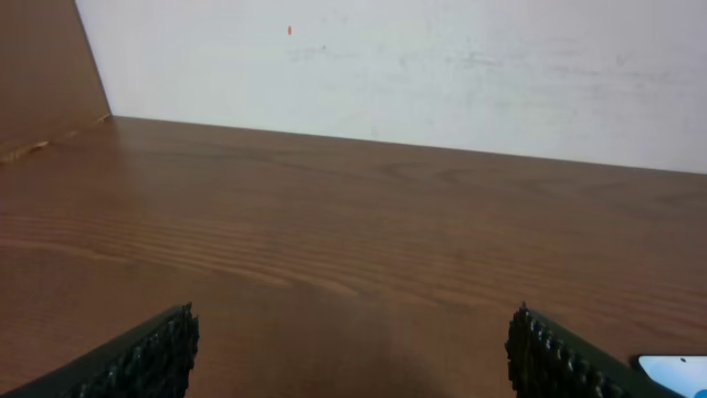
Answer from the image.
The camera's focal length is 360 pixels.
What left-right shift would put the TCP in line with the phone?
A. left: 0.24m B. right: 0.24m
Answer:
B.
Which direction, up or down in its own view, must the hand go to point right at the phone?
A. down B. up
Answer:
A.
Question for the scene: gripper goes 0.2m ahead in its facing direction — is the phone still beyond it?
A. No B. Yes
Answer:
A.
